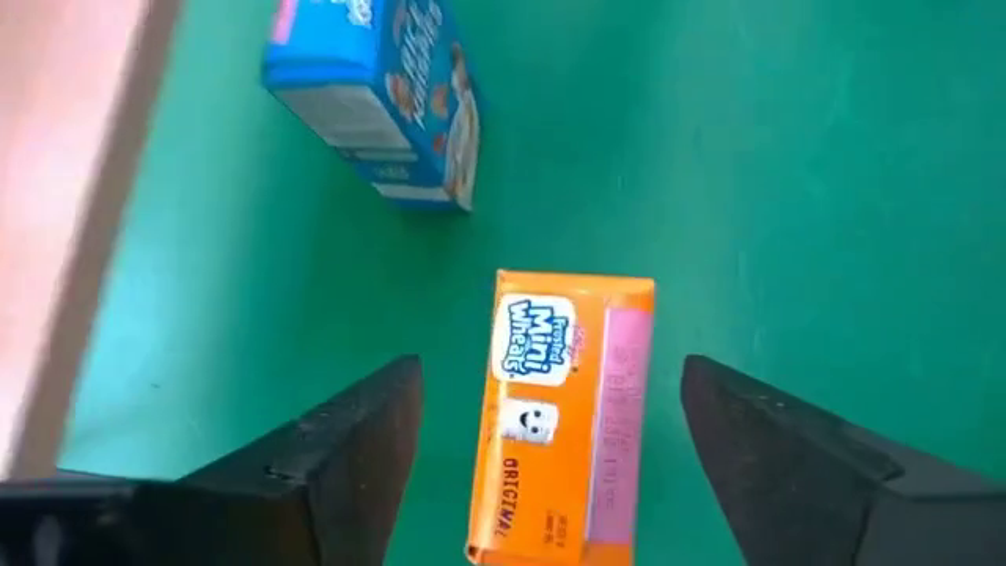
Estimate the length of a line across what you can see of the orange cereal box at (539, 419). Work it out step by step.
Real span ≈ 3.7 cm
Edge pixels: (482, 414), (640, 428)
Apparent span = √((640 − 482)² + (428 − 414)²) = 159 px
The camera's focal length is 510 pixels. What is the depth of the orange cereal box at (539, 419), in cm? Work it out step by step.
Depth = focal length × real span / apparent span = 510 × 3.7 / 159 = 11.9 cm
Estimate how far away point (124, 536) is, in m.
0.04
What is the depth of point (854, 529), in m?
0.06
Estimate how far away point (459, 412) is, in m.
0.25
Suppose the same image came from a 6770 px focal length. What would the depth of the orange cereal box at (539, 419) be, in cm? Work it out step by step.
Depth = focal length × real span / apparent span = 6770 × 3.7 / 159 = 157.5 cm
